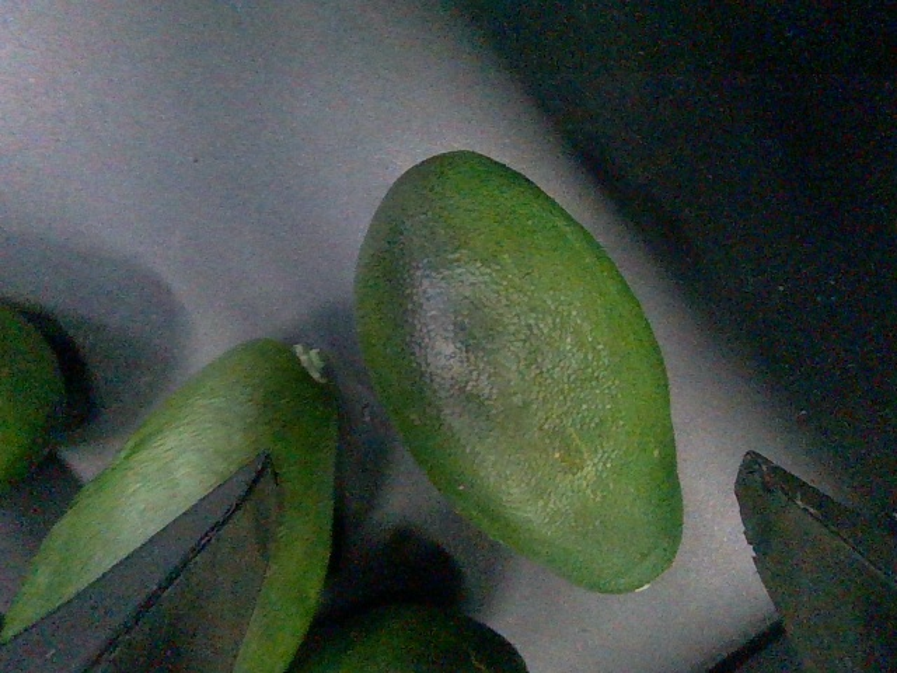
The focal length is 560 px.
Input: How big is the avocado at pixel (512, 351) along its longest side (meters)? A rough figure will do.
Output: It's 0.09 meters long.
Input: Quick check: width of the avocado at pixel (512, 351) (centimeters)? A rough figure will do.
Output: Looks like 5 centimeters.
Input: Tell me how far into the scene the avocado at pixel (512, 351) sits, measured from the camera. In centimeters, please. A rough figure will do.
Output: Roughly 9 centimeters from the viewpoint.
